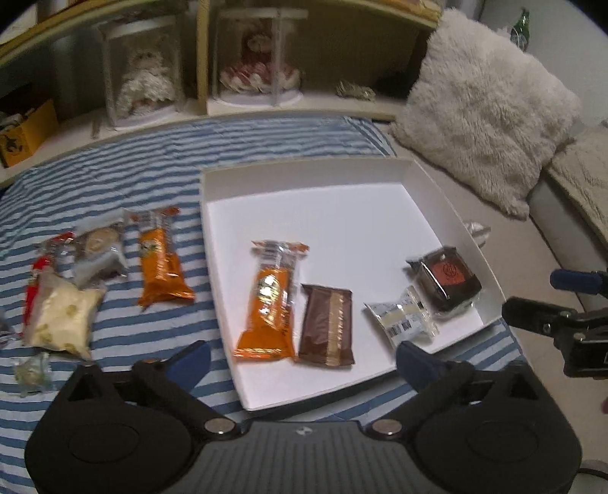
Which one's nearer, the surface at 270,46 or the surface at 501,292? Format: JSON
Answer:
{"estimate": "surface at 501,292"}
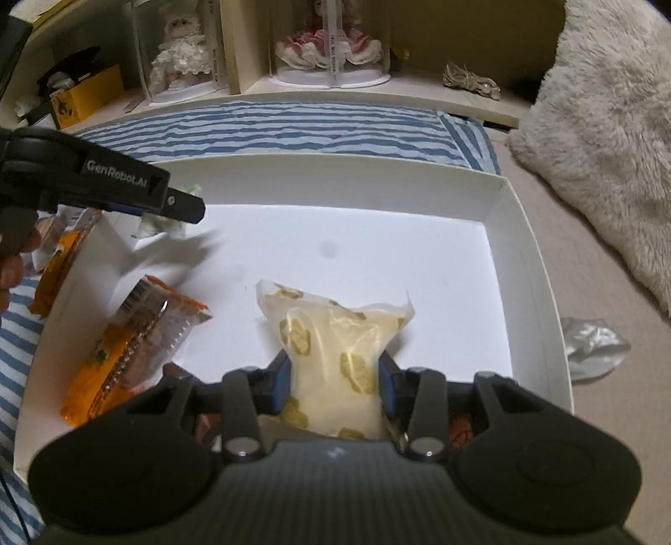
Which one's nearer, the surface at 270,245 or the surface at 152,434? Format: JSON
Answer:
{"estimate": "surface at 152,434"}
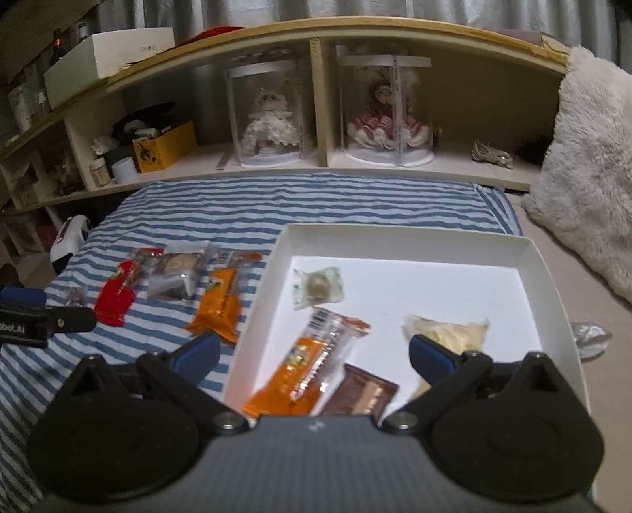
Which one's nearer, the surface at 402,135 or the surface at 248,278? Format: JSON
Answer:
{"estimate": "surface at 248,278"}
